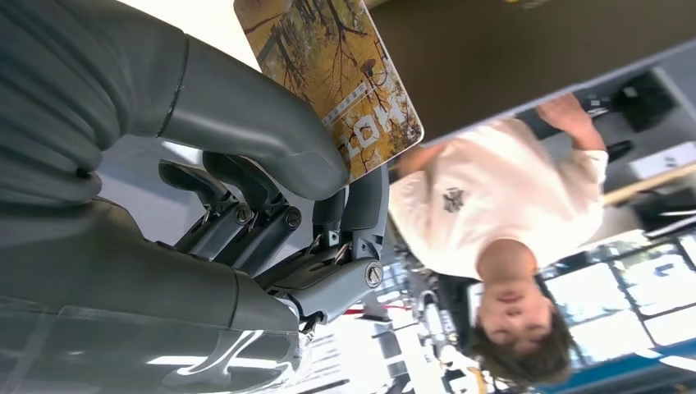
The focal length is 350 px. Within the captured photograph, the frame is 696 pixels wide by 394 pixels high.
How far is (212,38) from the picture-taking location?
426mm

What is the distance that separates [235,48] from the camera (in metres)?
0.445

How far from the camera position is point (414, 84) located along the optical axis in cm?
34.1
